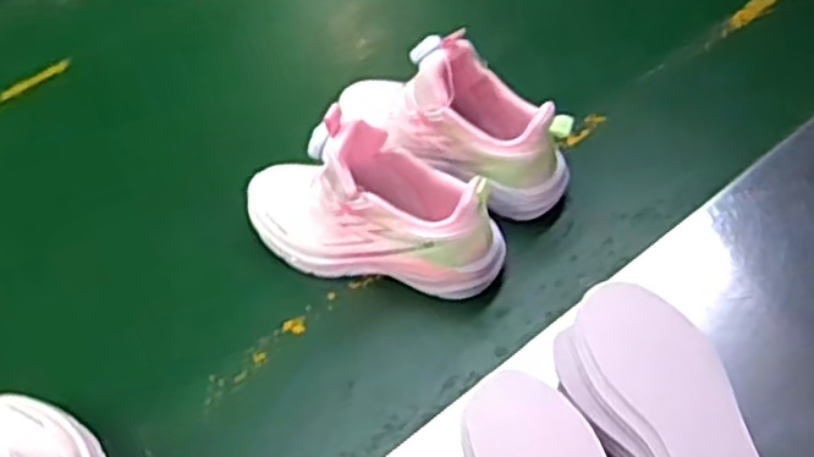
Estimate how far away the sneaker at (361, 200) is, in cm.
67.5
